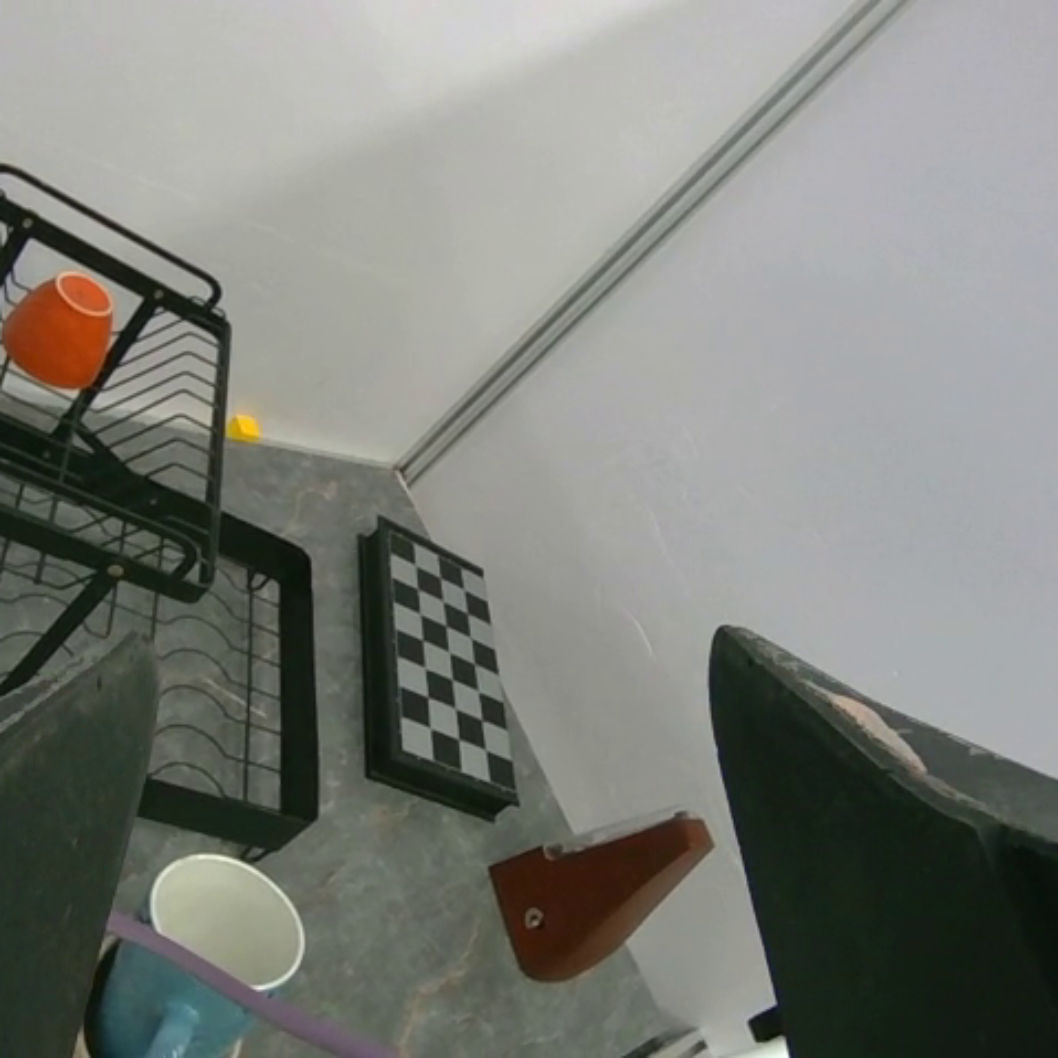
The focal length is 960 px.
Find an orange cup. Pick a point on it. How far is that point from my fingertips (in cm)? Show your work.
Where the fingertips would meet: pixel (428, 653), depth ≈ 14.9 cm
Orange cup: pixel (58, 330), depth ≈ 58.9 cm
Forward = object depth − fingertip depth = 58.9 − 14.9 = 44.0 cm
Right of the fingertips ≈ -23.5 cm
Down from the fingertips ≈ -14.5 cm
Straight-line distance = √(forward² + right² + down²) = √(44.0² + (-23.5)² + (-14.5)²) = 51.9 cm
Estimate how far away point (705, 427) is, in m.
1.002
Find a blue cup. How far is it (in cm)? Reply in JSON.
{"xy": [221, 911], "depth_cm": 49.8}
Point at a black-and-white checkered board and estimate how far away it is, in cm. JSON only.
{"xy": [436, 690], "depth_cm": 94.8}
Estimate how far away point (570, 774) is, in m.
1.072
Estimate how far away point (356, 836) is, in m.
0.817
